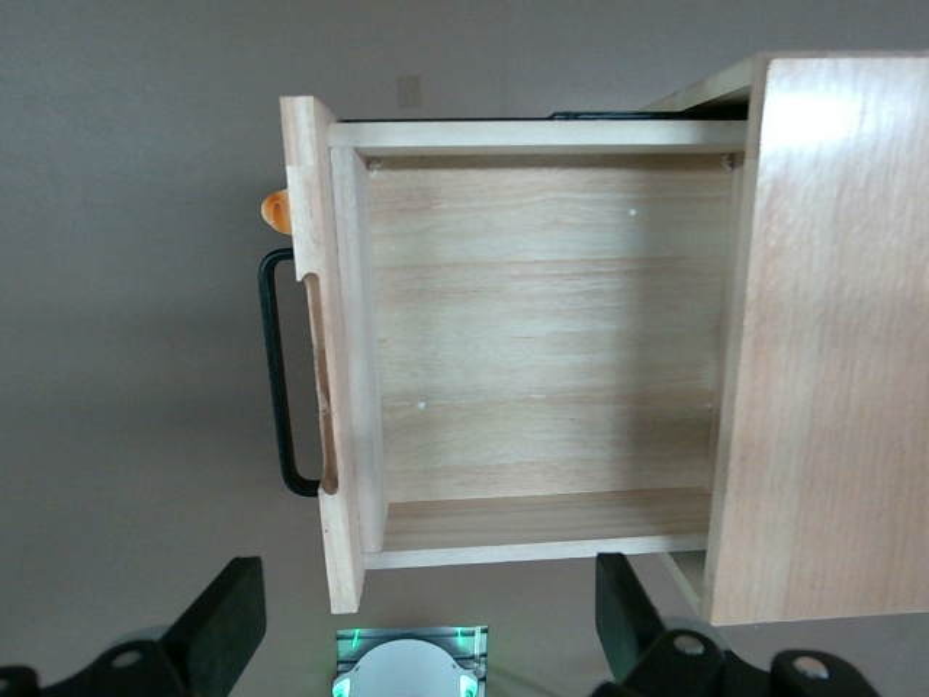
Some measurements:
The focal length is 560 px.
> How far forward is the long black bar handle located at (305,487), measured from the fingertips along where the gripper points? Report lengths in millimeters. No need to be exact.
207 mm.
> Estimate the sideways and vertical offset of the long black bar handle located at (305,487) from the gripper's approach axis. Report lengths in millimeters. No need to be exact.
Left 97 mm and down 70 mm.
